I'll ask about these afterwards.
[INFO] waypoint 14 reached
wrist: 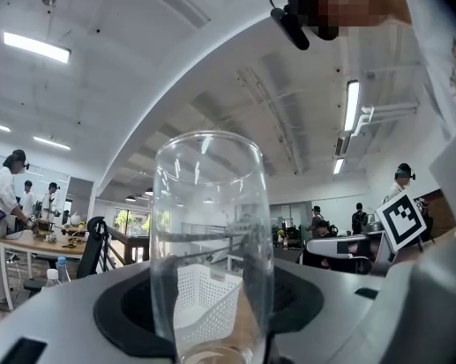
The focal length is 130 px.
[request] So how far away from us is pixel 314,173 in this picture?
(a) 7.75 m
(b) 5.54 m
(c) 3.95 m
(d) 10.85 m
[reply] b
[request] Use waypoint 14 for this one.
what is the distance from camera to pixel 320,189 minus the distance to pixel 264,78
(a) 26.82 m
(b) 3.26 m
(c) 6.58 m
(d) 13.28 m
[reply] b
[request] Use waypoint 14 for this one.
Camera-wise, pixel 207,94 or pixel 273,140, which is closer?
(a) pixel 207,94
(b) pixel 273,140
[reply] a
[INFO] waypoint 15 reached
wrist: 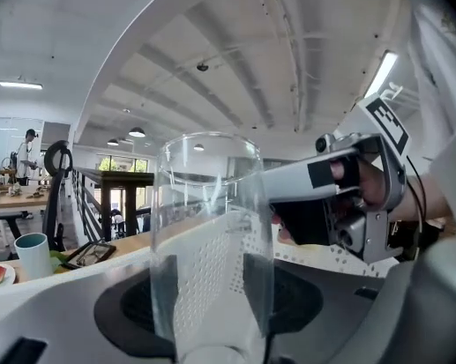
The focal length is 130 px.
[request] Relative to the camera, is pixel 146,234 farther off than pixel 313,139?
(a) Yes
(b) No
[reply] b
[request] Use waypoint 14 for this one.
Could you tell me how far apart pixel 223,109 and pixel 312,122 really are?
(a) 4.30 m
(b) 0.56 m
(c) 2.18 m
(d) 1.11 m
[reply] c
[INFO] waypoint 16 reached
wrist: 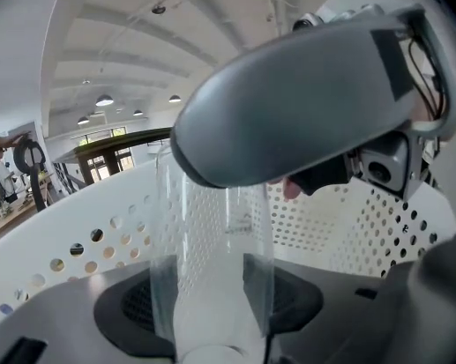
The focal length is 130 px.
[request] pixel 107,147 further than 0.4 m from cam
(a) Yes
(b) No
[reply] a
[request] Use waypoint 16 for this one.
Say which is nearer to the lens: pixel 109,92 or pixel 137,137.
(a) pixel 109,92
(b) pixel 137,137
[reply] b
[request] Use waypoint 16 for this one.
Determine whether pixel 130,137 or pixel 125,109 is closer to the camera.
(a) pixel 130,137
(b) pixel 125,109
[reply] a
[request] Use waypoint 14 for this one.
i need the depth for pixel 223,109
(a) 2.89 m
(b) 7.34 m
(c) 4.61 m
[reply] a
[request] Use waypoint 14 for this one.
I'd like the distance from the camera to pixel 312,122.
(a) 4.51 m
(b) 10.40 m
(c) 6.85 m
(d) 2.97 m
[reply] d
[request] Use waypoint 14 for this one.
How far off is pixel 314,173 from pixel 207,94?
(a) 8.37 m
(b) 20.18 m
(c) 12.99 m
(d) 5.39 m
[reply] d
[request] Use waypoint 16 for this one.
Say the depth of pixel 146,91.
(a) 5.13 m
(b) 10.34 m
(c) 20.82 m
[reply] a
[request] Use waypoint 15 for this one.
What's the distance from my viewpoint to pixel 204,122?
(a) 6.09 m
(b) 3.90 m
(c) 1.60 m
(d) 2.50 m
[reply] a
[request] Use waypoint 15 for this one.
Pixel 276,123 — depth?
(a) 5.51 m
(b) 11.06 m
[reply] a
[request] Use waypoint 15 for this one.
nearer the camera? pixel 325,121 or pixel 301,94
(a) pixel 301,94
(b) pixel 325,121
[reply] a
